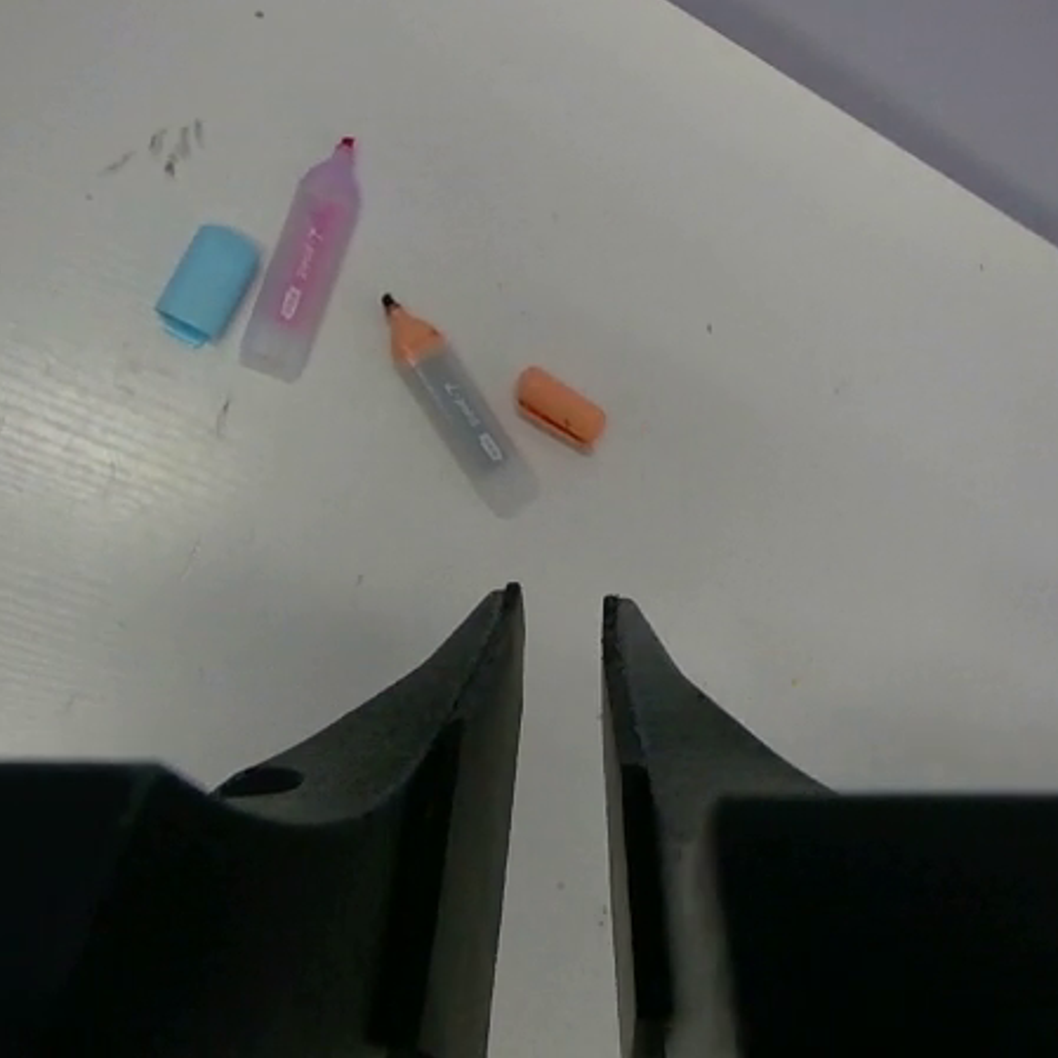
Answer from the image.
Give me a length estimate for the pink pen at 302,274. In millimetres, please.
104

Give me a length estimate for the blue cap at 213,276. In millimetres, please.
47

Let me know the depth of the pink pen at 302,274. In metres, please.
0.364

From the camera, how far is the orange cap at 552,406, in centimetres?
40.0

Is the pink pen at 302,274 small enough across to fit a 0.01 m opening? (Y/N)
N.

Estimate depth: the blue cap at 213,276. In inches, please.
13.8

